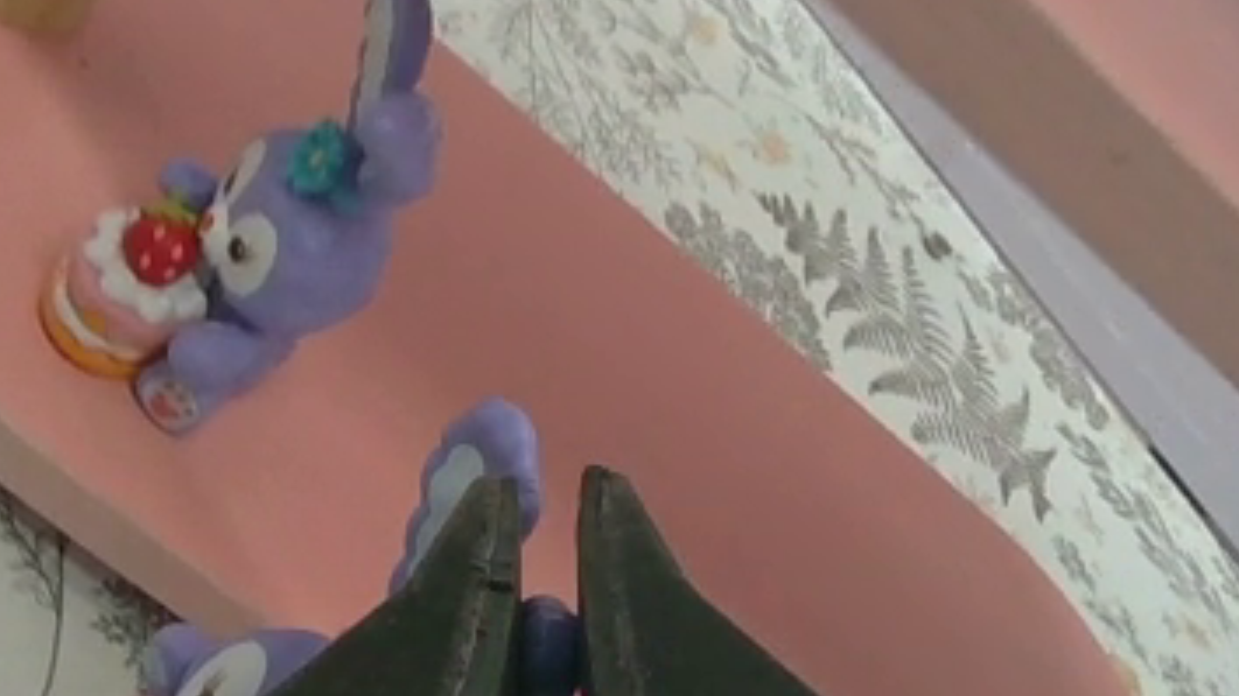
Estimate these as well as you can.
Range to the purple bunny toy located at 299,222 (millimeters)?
224 millimeters
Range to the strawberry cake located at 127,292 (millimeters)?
233 millimeters
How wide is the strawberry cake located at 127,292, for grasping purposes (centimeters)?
2.1 centimeters
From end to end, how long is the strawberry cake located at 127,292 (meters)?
0.033 meters
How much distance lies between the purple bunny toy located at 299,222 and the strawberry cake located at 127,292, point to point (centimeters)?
3.4 centimeters
